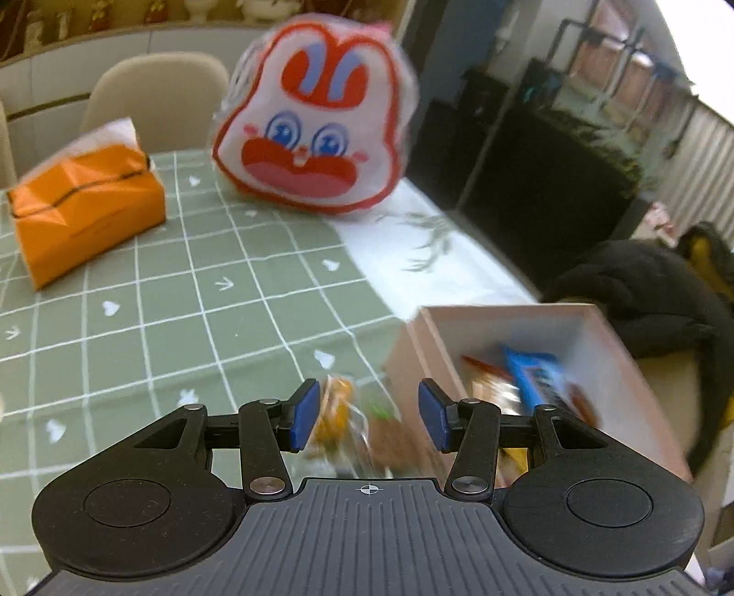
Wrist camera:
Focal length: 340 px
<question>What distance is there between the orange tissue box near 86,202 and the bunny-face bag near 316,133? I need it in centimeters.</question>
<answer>22 centimetres or so.</answer>
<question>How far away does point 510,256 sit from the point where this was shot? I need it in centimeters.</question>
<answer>That's 196 centimetres.</answer>
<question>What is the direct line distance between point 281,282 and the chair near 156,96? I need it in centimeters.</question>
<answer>Roughly 66 centimetres.</answer>
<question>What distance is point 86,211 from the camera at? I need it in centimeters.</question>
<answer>It's about 20 centimetres away.</answer>
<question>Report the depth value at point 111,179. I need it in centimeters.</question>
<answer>22 centimetres from the camera.</answer>
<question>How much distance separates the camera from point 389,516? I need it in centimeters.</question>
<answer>I'd estimate 5 centimetres.</answer>
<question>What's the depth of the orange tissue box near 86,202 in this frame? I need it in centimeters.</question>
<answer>The camera is 20 centimetres from the orange tissue box near 86,202.</answer>
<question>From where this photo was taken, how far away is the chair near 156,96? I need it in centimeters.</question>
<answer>It's 55 centimetres away.</answer>
